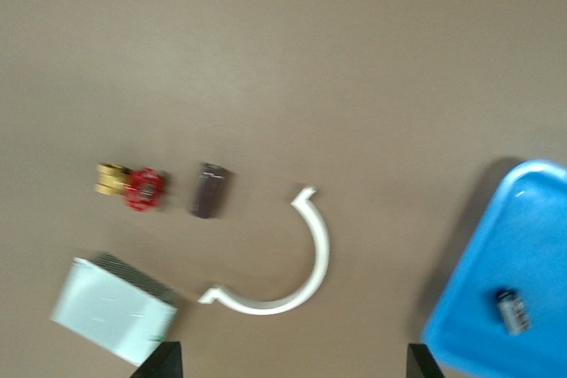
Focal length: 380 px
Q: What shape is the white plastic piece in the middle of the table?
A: It is curved in an arc, roughly like a half circle.
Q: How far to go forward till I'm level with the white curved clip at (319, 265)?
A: Still 11.3 inches.
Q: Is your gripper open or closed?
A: It is open.
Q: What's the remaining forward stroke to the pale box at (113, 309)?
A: 11.8 inches ahead.
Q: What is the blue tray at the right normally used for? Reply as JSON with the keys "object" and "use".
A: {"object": "blue tray", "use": "holding or carrying small items"}
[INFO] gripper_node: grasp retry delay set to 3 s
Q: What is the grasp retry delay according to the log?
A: The grasp retry delay is set to 3 s.
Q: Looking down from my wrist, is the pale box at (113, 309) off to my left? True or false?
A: true
